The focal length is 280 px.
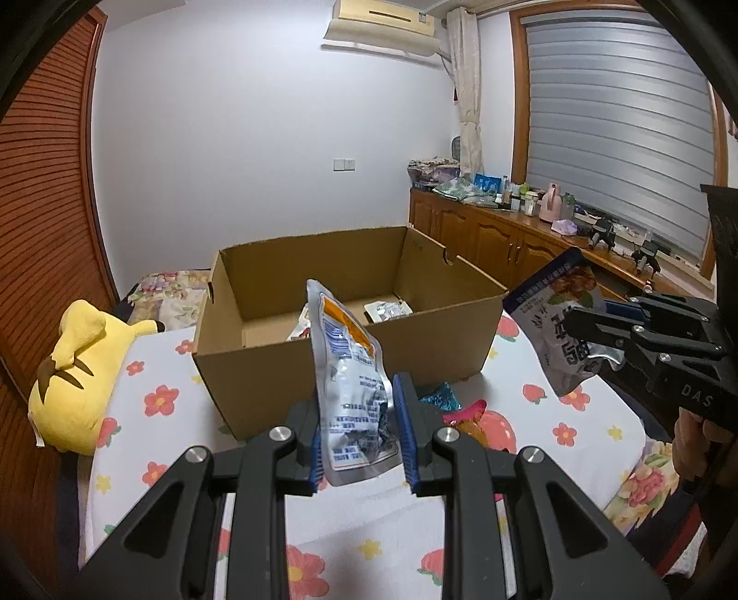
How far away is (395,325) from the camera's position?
0.231 meters

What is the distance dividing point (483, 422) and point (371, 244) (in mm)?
310

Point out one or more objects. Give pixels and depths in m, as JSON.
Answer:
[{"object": "bedspread", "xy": [152, 416], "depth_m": 0.250}, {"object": "silver pouch", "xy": [348, 393], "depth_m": 0.103}]

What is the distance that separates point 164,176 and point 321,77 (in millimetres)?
1304

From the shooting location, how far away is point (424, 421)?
0.088 metres

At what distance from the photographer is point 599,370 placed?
131mm

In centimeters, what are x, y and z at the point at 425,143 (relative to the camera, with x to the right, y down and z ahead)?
(49.2, -136.8, 207.6)

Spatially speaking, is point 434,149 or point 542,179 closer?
point 542,179

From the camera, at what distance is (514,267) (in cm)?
142.2

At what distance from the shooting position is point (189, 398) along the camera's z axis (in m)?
0.284

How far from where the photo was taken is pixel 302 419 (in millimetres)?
87

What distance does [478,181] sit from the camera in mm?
1848

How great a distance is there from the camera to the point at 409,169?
212.6cm

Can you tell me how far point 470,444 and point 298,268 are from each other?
38.6 cm

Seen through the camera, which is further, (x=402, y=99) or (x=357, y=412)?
(x=402, y=99)

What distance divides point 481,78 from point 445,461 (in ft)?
8.237

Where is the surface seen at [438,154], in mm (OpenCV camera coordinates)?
(630, -1323, 2167)
